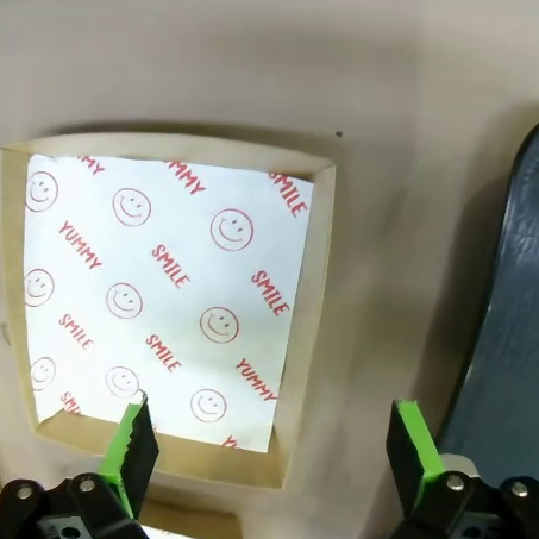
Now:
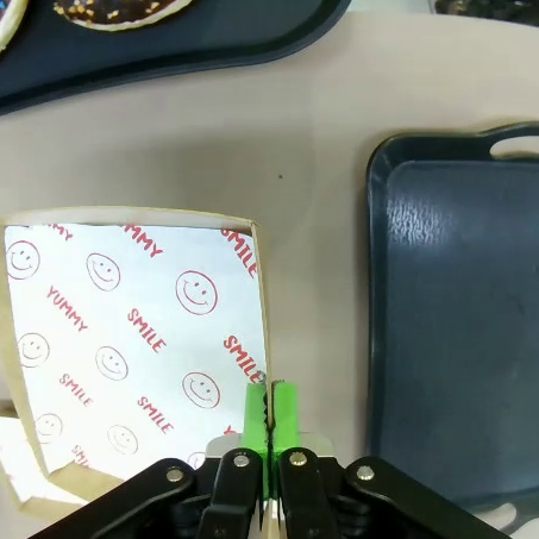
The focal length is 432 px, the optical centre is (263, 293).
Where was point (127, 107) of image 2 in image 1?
out of view
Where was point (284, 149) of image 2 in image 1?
[359, 85]
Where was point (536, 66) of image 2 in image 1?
out of view
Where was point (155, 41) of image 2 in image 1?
out of view
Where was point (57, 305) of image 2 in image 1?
moved
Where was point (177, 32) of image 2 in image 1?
out of view
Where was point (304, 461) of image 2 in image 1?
on the gripper
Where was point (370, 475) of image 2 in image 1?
on the gripper
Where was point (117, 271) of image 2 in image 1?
moved
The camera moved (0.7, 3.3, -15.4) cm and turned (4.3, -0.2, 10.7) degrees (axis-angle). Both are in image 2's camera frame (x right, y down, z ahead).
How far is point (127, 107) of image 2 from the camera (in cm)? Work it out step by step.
Same point in image 1: out of view, so can't triangulate
Depth ≈ 30.6 cm
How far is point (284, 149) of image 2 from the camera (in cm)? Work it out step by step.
Same point in image 1: (359, 85)
Lens distortion: too large to triangulate
Depth ≈ 30.9 cm
